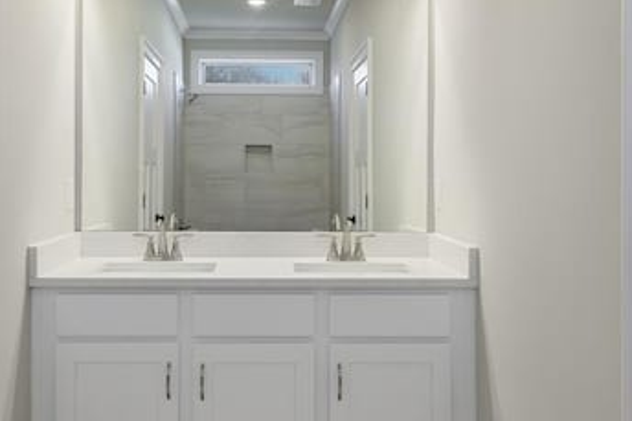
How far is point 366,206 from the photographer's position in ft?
10.2

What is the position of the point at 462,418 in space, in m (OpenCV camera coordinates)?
(0.48, 0.68, 2.59)

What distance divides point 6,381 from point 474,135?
1.66 metres

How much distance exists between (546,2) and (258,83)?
4.78ft

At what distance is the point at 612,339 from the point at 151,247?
1884 millimetres

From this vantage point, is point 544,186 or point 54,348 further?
point 54,348

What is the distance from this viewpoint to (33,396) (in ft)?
8.11

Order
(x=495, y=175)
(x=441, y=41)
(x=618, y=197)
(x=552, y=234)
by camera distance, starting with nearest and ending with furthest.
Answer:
(x=618, y=197)
(x=552, y=234)
(x=495, y=175)
(x=441, y=41)

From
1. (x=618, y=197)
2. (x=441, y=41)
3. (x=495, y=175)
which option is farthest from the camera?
(x=441, y=41)

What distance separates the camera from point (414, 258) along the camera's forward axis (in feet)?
10.2

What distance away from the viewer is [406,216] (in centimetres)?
309

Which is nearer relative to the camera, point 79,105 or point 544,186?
point 544,186

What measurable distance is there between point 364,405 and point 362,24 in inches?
58.8

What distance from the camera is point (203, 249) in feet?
10.2

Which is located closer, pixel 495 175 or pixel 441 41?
pixel 495 175

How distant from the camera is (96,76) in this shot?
9.83 feet

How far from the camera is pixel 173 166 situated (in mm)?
3086

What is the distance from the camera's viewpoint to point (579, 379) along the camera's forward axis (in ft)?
5.75

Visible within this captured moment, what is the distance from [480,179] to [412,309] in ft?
1.59

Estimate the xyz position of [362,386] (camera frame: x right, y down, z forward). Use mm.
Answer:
(151, 580, 2561)

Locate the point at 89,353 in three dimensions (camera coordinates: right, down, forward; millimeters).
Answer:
(-746, 470, 2482)

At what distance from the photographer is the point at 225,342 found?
99.3 inches

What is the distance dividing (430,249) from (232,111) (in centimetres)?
98
